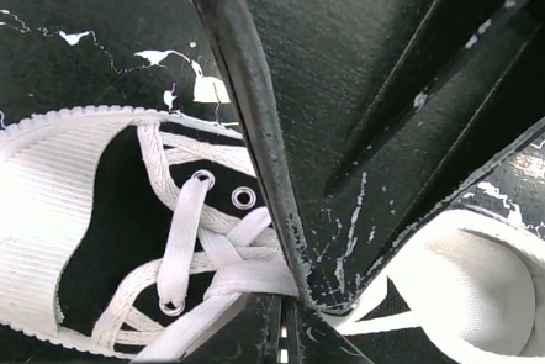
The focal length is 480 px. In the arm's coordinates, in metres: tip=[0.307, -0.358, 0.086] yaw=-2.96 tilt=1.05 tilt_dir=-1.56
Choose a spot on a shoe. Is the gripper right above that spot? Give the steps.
Shoe: at (104, 230)
Spot straight below the gripper: (288, 290)
Error right in the image ≈ -0.058 m
Error up in the image ≈ 0.021 m
Image right, in the arm's axes = (cos(yaw), sin(yaw)) = (cos(-2.96), sin(-2.96)) = (-0.984, -0.181)
Image up, in the arm's axes = (-sin(yaw), cos(yaw)) = (0.181, -0.984)
Move = error right × image right + error up × image up = -0.058 × (-0.984, -0.181) + 0.021 × (0.181, -0.984) = (0.061, -0.010) m
New position = tip + move = (0.307, -0.358) + (0.061, -0.010) = (0.368, -0.368) m
Length of the move = √(0.061² + (-0.010)²) = 0.062 m
Lined up (within 0.02 m)? 0.062 ≥ 0.02, so no
